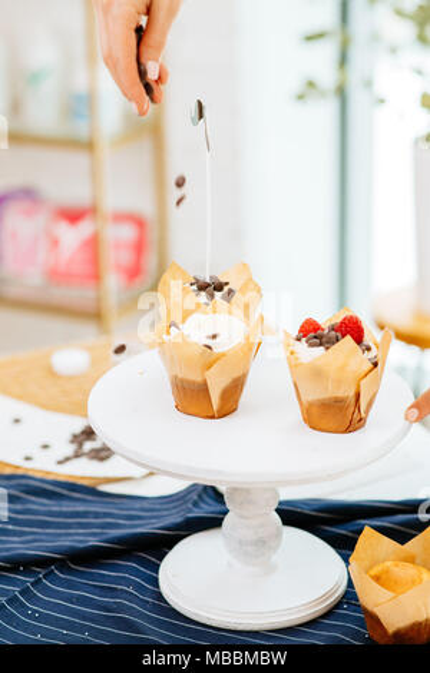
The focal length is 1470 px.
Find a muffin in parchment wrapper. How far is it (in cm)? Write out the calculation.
Position in the image: (197, 361)
Opposite edges: (205, 417), (222, 274)
Size in the image = sqrt((222 - 205)**2 + (417 - 274)**2) = 144 px
Actual size ~ 11.7 cm
Distance = focal length * actual size / size in the image = 1470 * 11.7 / 144 = 119.4 cm
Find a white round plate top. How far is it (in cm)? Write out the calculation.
Position in the image: (241, 433)
Opposite edges: (89, 415), (399, 441)
Size in the image = sqrt((399 - 89)**2 + (441 - 415)**2) = 311 px
Actual size ~ 24.4 cm
Distance = focal length * actual size / size in the image = 1470 * 24.4 / 311 = 115.3 cm
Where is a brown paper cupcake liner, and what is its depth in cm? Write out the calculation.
Position in the image: (337, 381)
Opposite edges: (313, 428), (367, 327)
Size in the image = sqrt((367 - 313)**2 + (428 - 327)**2) = 115 px
Actual size ~ 9.1 cm
Distance = focal length * actual size / size in the image = 1470 * 9.1 / 115 = 116.3 cm
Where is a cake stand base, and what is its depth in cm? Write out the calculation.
Position in the image: (252, 587)
Opposite edges: (159, 582), (346, 582)
Size in the image = 346 - 159 = 187 px
Actual size ~ 15.5 cm
Distance = focal length * actual size / size in the image = 1470 * 15.5 / 187 = 121.8 cm
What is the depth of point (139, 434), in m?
1.151
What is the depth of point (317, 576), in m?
1.232
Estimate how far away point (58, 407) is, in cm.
159.3
